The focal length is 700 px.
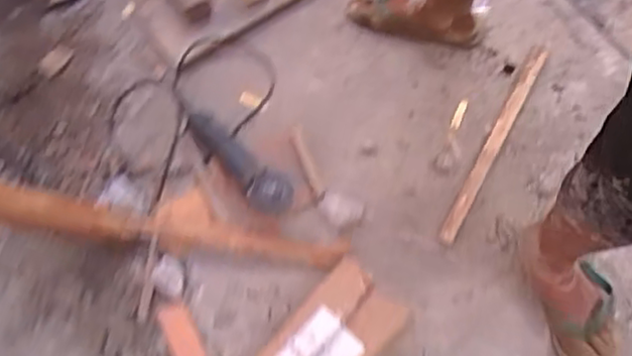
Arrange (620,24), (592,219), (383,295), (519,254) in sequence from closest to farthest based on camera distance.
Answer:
(592,219), (383,295), (519,254), (620,24)

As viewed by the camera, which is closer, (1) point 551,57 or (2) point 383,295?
(2) point 383,295

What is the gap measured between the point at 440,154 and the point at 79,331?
69.5 cm

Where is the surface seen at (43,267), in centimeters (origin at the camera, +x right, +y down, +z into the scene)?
(-45.3, 14.9, 118.4)

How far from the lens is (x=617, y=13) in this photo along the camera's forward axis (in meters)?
1.352

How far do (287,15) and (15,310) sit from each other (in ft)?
2.434

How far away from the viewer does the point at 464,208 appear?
125.1 cm

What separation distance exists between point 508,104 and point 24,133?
902mm

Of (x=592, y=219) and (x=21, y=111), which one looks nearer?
(x=592, y=219)

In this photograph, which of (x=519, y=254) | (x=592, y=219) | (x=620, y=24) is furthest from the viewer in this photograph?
(x=620, y=24)

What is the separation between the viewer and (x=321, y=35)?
1400 mm

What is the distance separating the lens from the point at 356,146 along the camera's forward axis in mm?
1306

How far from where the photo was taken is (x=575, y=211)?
3.026 feet

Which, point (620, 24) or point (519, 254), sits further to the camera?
point (620, 24)

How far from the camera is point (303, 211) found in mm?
1267

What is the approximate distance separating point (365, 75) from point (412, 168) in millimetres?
214

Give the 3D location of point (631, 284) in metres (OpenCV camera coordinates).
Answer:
(0.544, 0.184, 1.191)

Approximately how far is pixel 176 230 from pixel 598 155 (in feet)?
2.389

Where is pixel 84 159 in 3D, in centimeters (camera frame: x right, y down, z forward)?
(-43.6, -3.5, 133.2)

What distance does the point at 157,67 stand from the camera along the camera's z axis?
4.618 ft

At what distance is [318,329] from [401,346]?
17.0cm

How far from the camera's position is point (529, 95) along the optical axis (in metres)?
1.311

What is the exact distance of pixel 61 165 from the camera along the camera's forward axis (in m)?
1.310
